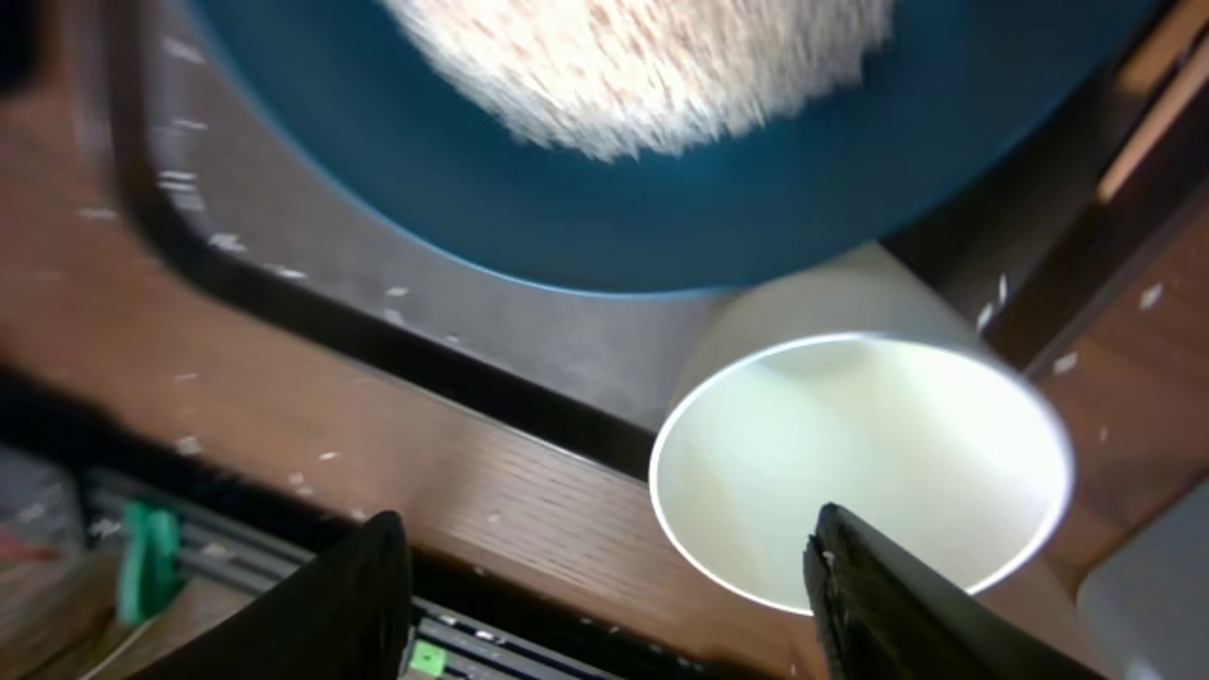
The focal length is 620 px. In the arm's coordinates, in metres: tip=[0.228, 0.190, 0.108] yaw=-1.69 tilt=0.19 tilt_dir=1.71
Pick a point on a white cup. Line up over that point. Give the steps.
White cup: at (930, 463)
Spot straight below the gripper: (667, 278)
Gap right in the image ≈ 0.069 m
Gap up in the image ≈ -0.018 m
Image right, in the arm's axes = (cos(yaw), sin(yaw)) = (cos(-1.69), sin(-1.69)) = (-0.119, -0.993)
Image up, in the arm's axes = (-sin(yaw), cos(yaw)) = (0.993, -0.119)
Move = gap right × image right + gap up × image up = 0.069 × (-0.119, -0.993) + (-0.018) × (0.993, -0.119) = (-0.026, -0.066) m
Target = tip + move = (0.228, 0.190) + (-0.026, -0.066) = (0.202, 0.124) m
Length of the move = √((-0.026)² + (-0.066)²) = 0.071 m
Lined up before moving (within 0.02 m)? 0.071 ≥ 0.02, so no
